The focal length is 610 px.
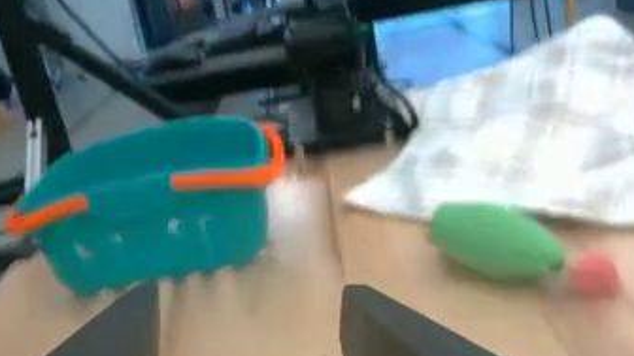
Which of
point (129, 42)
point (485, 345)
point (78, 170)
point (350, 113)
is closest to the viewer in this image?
point (485, 345)

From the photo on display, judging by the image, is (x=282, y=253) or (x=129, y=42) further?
(x=129, y=42)

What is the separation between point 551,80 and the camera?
641 millimetres

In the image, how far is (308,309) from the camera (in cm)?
44.4

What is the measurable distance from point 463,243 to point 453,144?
20.5 centimetres

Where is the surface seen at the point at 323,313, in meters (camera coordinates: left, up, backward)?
(-0.003, -0.096, -0.437)

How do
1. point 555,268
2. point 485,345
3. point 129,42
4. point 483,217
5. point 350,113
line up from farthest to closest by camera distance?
1. point 129,42
2. point 350,113
3. point 483,217
4. point 555,268
5. point 485,345

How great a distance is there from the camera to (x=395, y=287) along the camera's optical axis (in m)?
0.457

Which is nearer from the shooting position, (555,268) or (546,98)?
(555,268)

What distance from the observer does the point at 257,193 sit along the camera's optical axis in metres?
0.480

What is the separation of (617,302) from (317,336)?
18.3 cm

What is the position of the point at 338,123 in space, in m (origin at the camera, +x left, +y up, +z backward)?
(-0.023, 0.066, -0.764)

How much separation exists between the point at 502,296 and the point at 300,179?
0.996 feet

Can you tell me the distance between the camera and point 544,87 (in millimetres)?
642

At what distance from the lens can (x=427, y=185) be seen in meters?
0.590

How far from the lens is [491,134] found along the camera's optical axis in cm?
63.0

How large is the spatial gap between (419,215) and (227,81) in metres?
0.634

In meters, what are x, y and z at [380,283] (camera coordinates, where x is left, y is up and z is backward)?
(-0.044, -0.078, -0.465)

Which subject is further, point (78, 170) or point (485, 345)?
point (78, 170)

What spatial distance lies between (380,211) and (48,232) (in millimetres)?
293

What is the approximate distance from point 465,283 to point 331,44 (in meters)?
0.358

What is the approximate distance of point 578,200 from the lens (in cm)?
50.9

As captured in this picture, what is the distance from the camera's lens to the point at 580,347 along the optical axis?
375 mm
